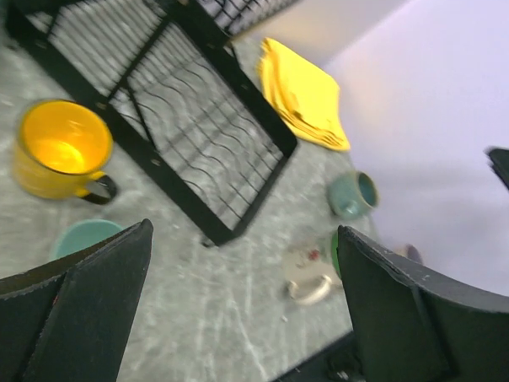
Should the gripper move right or left so that it ends up closer to the teal-glazed mug at (88, 232)?
Options: right | left
-> left
The teal-glazed mug at (88, 232) remains still. In the picture, must the glossy yellow mug at (64, 143) travel down or up to get to it?
Options: down | up
-> down
To line up with the glossy yellow mug at (64, 143), should the gripper sidestep left or right?
Options: left | right
-> left
